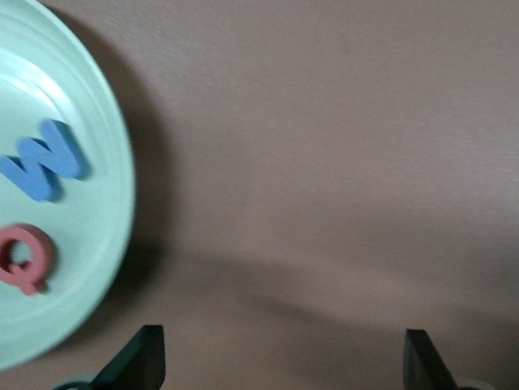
The blue zigzag letter @ x=53, y=157, the green plate @ x=35, y=74: which is nearer to the fingertips? Answer in JSON.
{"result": "blue zigzag letter"}
